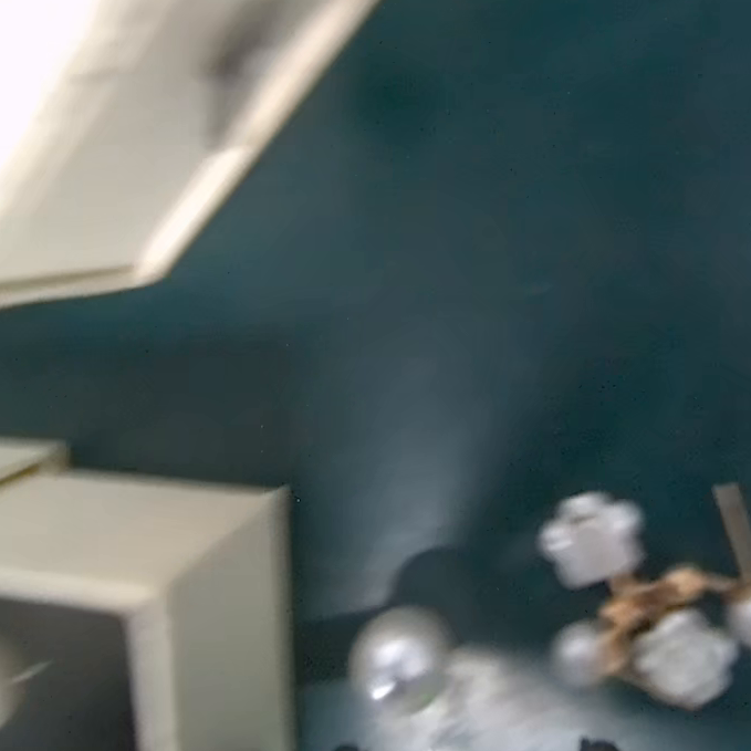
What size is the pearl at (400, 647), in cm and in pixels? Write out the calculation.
Real size ≈ 1.5 cm
Edges: (392, 709), (407, 606)
Apparent size = √((407 - 392)² + (709 - 606)²) = 104 px
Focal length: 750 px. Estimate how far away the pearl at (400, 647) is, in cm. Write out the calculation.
Depth = focal length × real size / apparent size = 750 × 1.5 / 104 = 10.8 cm
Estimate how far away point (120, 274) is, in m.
0.111
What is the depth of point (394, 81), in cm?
10.2
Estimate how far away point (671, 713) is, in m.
0.107
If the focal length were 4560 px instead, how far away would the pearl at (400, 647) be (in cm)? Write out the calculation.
Depth = focal length × real size / apparent size = 4560 × 1.5 / 104 = 65.8 cm
